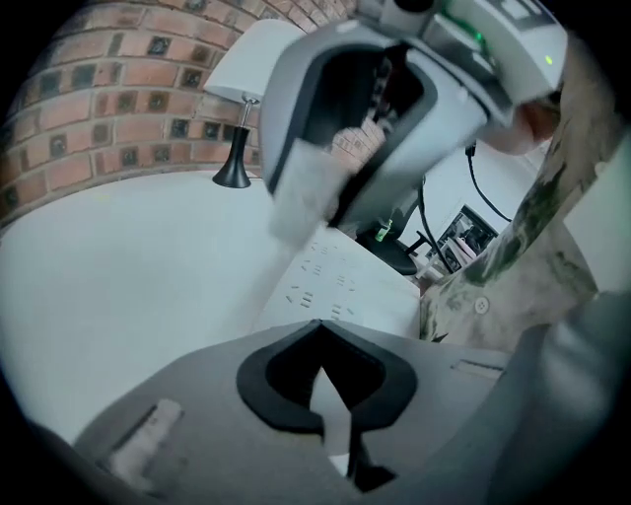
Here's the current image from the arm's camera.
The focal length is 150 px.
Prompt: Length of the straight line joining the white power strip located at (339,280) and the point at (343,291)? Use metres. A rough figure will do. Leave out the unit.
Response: 0.02

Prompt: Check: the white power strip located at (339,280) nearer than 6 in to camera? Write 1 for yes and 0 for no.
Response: 0

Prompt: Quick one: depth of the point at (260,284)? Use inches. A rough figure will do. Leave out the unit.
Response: 6

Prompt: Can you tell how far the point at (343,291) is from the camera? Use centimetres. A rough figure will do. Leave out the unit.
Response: 19

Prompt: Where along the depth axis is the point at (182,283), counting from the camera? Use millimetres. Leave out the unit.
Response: 110

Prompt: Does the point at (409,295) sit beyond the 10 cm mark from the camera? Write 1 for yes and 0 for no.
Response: 1

